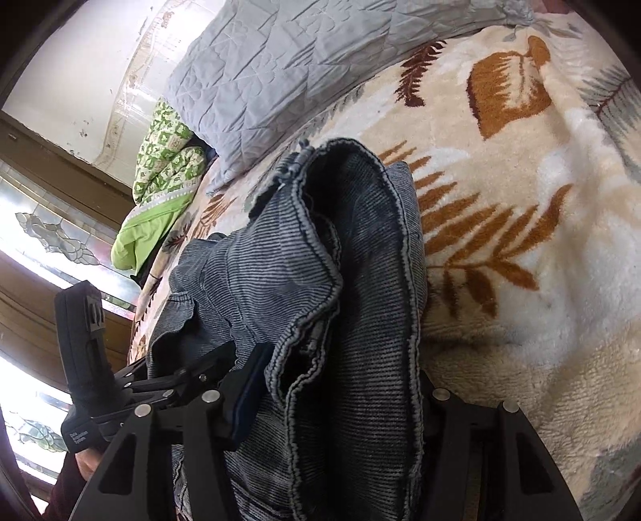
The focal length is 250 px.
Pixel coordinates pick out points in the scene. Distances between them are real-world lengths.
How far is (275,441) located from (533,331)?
0.366ft

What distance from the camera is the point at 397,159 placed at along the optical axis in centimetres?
15.6

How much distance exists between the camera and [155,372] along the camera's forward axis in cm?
16.4

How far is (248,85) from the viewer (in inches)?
10.50

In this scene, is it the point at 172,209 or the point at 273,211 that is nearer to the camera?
the point at 273,211

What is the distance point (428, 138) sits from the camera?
144 millimetres

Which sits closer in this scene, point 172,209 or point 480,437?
point 480,437

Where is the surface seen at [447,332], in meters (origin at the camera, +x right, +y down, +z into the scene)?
(0.051, 0.021, 0.093)

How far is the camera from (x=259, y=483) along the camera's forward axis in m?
0.08

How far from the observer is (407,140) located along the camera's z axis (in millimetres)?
156

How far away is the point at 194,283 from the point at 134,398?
105mm

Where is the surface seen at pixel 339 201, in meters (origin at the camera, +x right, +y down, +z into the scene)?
(0.006, -0.032, 0.095)

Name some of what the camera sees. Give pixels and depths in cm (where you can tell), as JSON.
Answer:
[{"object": "window", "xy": [40, 240]}, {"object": "pants", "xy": [341, 280], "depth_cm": 8.5}]

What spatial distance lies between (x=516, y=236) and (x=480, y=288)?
3.1 centimetres

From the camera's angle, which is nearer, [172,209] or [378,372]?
[378,372]

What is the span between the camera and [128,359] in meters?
0.54

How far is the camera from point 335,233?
0.307ft

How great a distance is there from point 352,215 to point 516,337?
81 millimetres
